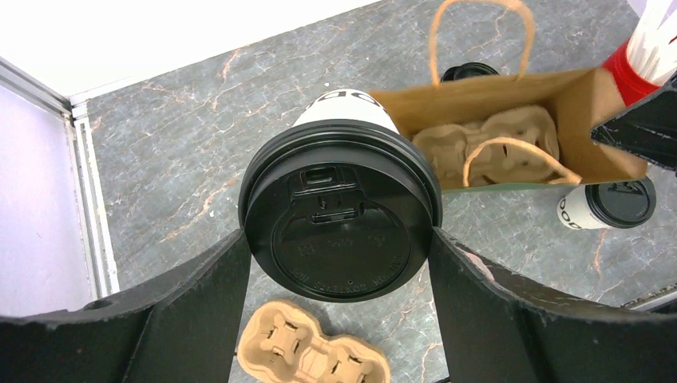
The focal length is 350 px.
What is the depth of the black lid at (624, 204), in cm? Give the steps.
Physical span ≈ 8.6 cm
Edges: (591, 209), (656, 200)
Span in the image = √((656 - 591)² + (209 - 200)²) = 66 px
Depth = focal length × physical span / span in the image = 350 × 8.6 / 66 = 45.6 cm
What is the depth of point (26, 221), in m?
0.542
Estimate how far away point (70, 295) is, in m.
0.571
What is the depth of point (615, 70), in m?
0.513
